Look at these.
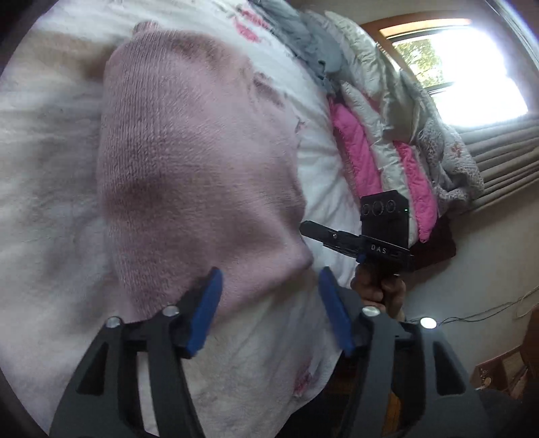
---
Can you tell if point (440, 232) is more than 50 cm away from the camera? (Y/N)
Y
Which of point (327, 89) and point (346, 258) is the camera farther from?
Point (327, 89).
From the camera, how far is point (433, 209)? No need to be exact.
That's 62 cm.
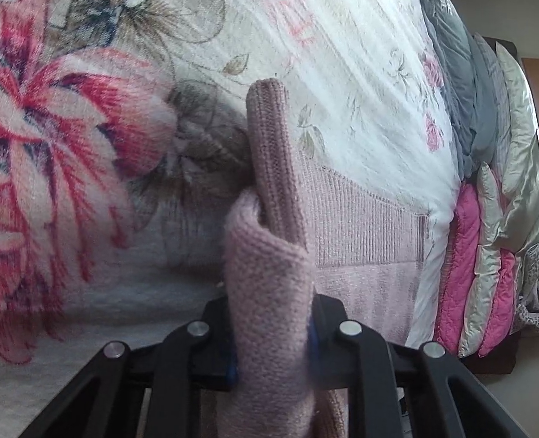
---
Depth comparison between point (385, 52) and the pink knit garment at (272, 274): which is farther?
Point (385, 52) is further away.
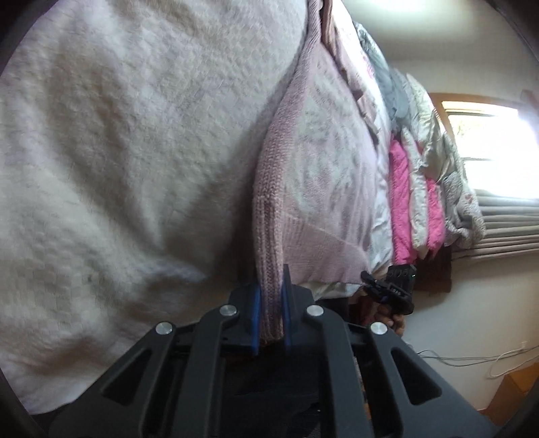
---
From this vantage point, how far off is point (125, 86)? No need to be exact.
Roughly 5 cm.
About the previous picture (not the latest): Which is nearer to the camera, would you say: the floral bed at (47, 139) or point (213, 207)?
The floral bed at (47, 139) is nearer.
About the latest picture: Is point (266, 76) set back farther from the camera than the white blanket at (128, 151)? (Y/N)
Y
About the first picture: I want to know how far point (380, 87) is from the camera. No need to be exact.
Close to 60 cm.
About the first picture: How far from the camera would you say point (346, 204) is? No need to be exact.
The depth is 57 cm.
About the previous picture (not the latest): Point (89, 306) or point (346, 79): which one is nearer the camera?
It looks like point (89, 306) is nearer.
